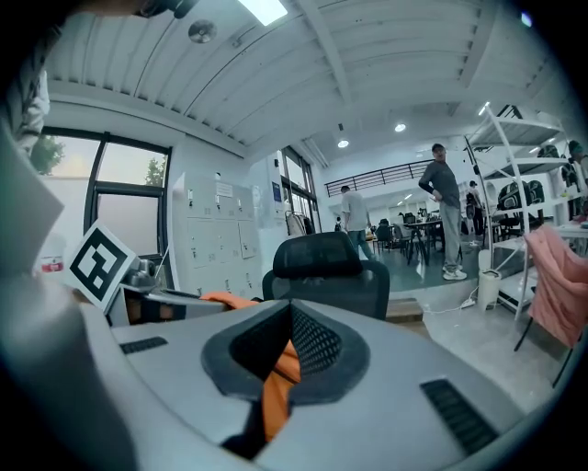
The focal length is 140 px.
The range from the camera to the spot at pixel (300, 161) is 16.8 feet.
In this image, the depth of the spot at pixel (209, 262) is roughly 3.9 feet.
The spot at pixel (279, 219) appears at a camera distance of 9.9 feet.
The z-distance from the camera to the spot at pixel (325, 301) is 1.6 feet.
Of the spot at pixel (178, 213) and the spot at pixel (365, 134), the one in front from the camera's view is the spot at pixel (178, 213).
